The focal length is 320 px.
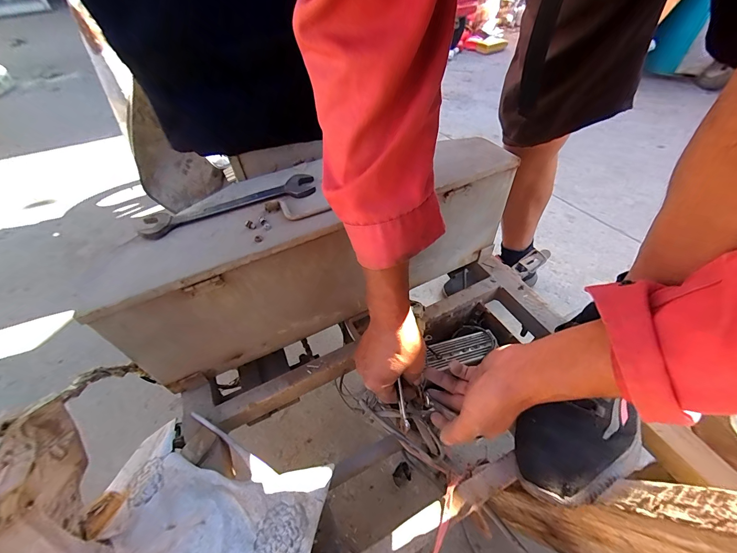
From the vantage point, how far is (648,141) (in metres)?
1.406

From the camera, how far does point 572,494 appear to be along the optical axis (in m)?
0.314

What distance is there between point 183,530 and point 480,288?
1.649 ft

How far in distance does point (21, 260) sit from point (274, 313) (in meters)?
0.859

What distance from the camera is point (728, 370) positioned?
0.658 feet

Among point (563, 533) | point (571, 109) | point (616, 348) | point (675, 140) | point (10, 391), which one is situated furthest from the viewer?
point (675, 140)

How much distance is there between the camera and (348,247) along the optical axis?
41.6 cm

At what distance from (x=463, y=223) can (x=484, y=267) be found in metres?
0.122

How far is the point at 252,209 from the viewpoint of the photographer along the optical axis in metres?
0.409

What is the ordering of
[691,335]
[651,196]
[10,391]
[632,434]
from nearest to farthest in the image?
[691,335]
[632,434]
[10,391]
[651,196]

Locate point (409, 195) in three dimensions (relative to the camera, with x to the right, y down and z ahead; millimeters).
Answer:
(39, -78, 307)

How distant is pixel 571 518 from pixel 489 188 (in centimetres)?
41.3

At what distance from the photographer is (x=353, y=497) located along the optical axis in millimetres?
608

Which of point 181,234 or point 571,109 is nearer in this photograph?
point 181,234

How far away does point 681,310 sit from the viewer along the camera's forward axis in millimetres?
221

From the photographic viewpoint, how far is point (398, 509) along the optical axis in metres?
0.601

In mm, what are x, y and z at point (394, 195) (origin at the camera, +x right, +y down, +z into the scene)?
(24, -76, 302)

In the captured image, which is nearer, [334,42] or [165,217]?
[334,42]

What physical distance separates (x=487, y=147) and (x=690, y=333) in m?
0.354

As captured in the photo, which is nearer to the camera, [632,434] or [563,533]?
[632,434]

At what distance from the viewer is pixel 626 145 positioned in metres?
1.435

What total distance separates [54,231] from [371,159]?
1087 mm

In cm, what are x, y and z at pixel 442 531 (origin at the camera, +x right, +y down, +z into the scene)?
(7.6, 26.2, 32.9)
